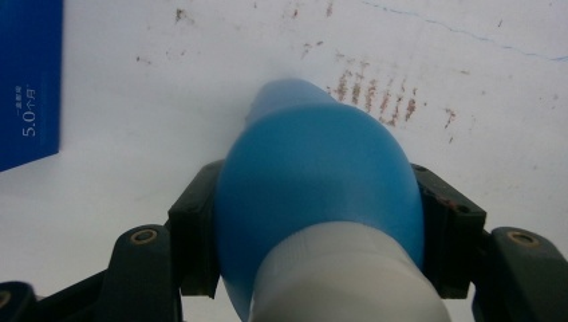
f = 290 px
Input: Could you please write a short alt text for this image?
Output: Black gripper fingers on either side of a rounded blue and white object above a stained white surface.
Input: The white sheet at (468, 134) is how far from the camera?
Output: 23.1 cm
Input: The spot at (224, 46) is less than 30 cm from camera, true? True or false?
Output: True
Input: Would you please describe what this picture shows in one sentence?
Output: A smooth blue object with a whitish part towards the camera is positioned between two black gripper fingers over a pale surface with brown marks, with part of a dark blue item at the left edge.
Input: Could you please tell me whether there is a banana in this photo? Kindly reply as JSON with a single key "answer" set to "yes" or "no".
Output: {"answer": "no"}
